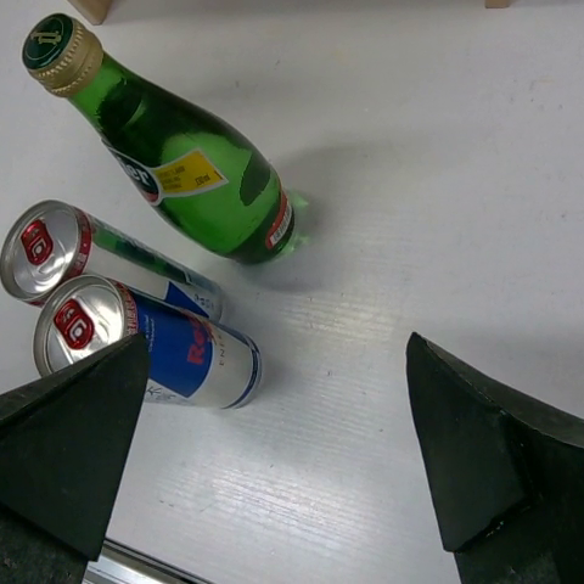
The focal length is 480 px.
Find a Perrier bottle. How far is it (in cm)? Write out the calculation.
Location: (189, 163)
Edge pixels: (126, 171), (192, 105)
Size in the image = √((192 − 126)² + (171 − 105)²) = 93 px
True size ≈ 4.5 cm
Distance = focal length × true size / size in the image = 480 × 4.5 / 93 = 23.2 cm
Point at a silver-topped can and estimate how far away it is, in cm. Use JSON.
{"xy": [205, 364], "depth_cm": 24.8}
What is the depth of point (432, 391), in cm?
12.0
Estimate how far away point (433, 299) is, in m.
0.282
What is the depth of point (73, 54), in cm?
17.4
